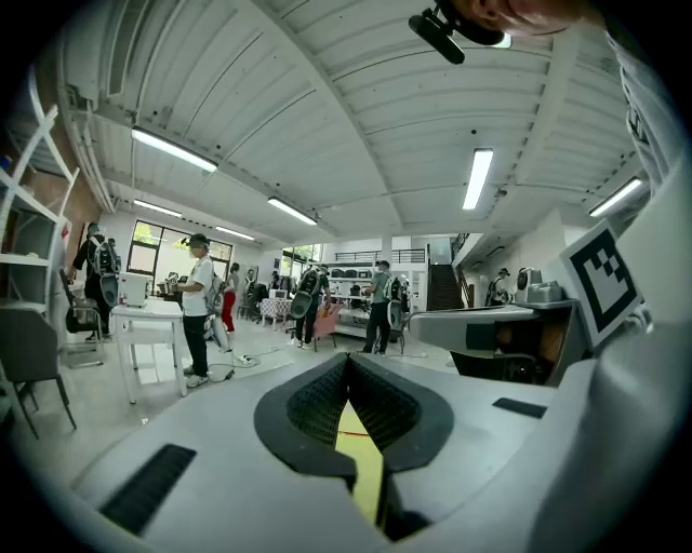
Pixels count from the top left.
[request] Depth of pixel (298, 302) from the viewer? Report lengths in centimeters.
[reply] 280.3 cm
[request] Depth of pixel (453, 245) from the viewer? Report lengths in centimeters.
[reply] 455.7 cm
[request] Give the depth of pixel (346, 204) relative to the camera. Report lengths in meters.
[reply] 2.974 m
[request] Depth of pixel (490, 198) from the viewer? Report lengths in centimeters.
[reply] 224.4 cm
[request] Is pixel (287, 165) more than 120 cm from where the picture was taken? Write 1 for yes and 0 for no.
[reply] 1
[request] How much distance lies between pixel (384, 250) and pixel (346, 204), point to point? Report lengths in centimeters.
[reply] 162.3 cm
